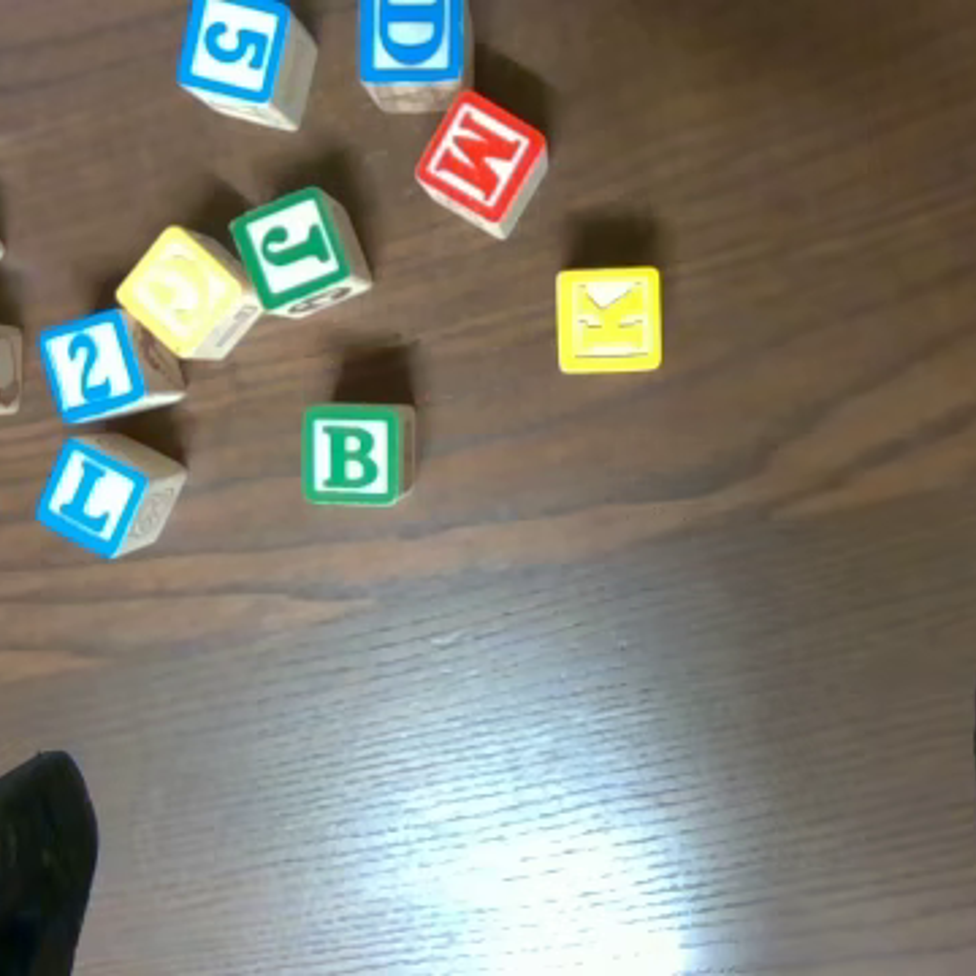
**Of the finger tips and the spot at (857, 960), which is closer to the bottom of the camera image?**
The spot at (857, 960).

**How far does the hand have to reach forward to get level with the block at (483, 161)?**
0.204 meters.

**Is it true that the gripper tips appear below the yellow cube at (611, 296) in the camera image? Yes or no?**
Yes.

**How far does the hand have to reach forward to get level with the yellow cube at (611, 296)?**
0.190 meters.

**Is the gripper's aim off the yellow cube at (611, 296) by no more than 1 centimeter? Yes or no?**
no

